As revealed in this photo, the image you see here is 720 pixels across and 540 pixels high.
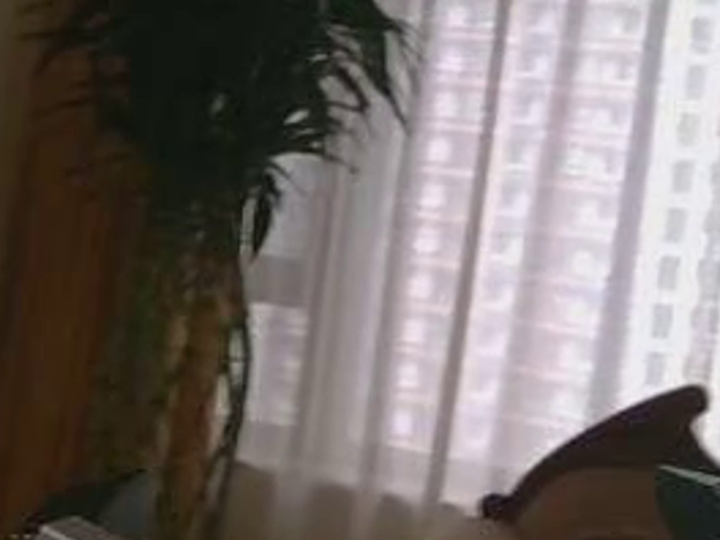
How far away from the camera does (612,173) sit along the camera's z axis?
253.6cm

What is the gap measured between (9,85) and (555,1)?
1359mm

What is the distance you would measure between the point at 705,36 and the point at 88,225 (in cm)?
156.0

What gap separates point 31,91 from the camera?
2.734 metres

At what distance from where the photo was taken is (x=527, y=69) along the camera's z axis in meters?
2.595

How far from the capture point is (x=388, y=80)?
2.186 metres

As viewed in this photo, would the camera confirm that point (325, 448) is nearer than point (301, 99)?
No

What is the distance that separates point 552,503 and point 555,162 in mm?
939

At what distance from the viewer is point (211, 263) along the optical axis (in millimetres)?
2068

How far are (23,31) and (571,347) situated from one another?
1553mm

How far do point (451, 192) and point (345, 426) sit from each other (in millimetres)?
637

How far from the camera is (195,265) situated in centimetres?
206.2

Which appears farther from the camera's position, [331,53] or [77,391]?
[77,391]

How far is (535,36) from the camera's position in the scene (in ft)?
8.507

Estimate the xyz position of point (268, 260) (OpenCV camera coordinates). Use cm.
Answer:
(-23.1, -2.6, 272.4)

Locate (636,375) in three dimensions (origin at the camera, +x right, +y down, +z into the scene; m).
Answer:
(0.641, 0.241, 2.500)

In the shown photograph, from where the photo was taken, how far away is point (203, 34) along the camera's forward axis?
1.885 m

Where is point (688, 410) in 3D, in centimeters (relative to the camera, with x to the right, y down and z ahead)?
(59.1, 25.2, 194.2)

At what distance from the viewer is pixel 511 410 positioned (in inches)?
101.41

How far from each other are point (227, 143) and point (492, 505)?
82.6 centimetres
